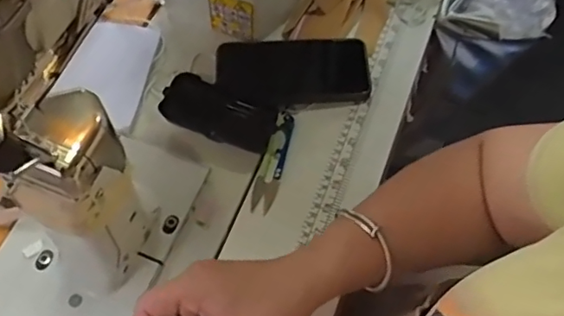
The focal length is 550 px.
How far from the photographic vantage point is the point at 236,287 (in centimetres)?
34.9

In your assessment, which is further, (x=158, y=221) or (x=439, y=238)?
(x=158, y=221)

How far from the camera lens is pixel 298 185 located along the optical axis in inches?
20.12

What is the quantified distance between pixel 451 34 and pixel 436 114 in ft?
0.543

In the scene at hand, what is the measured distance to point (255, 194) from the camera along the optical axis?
1.669 feet

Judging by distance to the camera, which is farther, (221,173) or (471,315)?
(221,173)

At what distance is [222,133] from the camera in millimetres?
531

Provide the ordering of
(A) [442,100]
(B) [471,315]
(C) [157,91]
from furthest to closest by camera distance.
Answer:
(A) [442,100], (C) [157,91], (B) [471,315]

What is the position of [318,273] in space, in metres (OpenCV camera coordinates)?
(0.025, 0.077, 0.367)

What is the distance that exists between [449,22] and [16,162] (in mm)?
457

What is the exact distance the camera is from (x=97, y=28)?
584mm

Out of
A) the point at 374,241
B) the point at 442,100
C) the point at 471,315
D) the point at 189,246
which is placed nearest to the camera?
the point at 471,315

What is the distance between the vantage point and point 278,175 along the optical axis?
0.515 metres

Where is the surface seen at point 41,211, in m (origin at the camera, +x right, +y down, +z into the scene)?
(-0.156, 0.035, 0.356)

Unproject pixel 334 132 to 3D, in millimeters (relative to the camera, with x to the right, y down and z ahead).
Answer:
(51, -25, 533)

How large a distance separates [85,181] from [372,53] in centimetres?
34.8

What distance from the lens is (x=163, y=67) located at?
0.582m

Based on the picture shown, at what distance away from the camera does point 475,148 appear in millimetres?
424

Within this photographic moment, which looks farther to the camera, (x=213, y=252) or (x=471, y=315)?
(x=213, y=252)

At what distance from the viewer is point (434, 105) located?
71.8 cm

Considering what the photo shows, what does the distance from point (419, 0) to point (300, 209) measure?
272 millimetres

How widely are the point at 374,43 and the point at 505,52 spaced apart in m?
0.172

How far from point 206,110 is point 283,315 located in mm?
246
